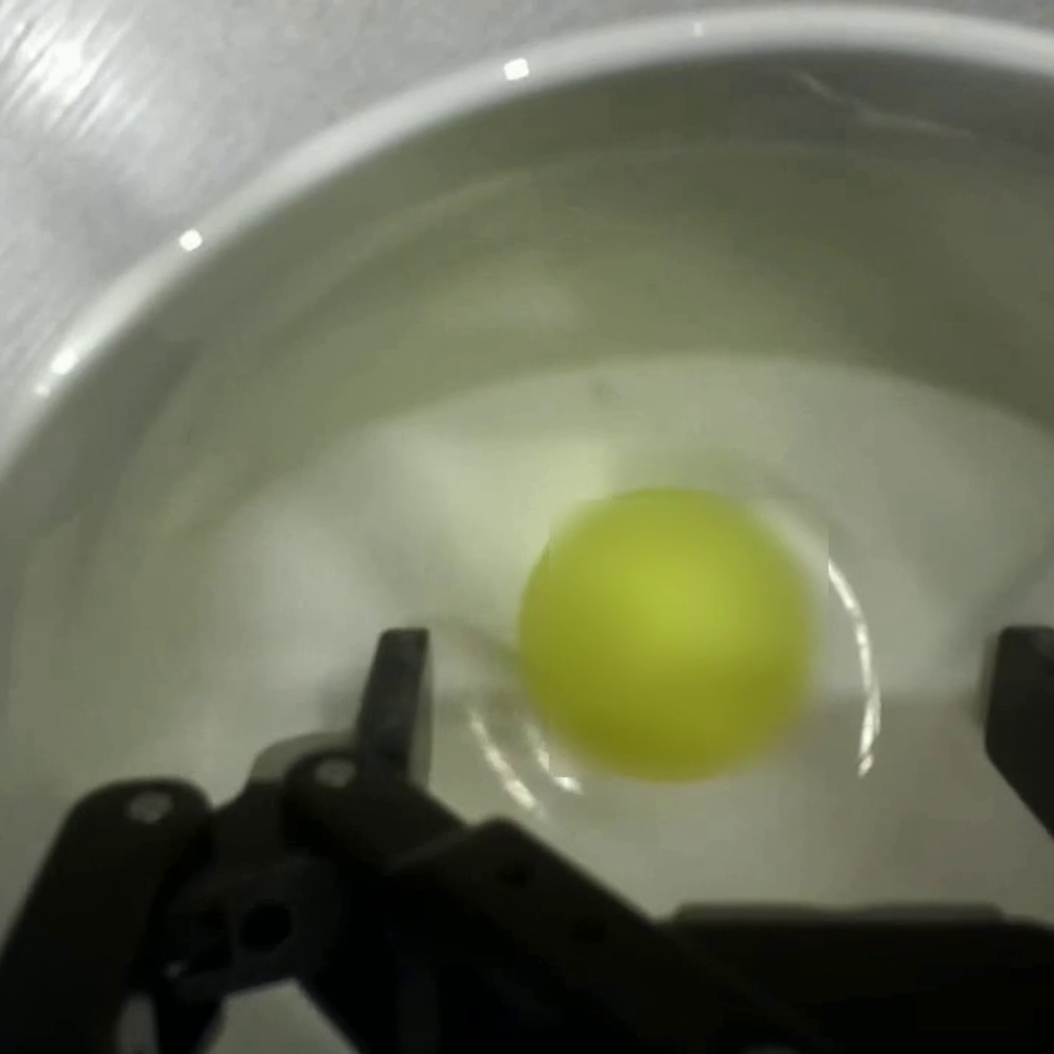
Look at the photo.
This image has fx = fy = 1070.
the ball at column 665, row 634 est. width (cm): 4.2
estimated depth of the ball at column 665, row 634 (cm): 14.5
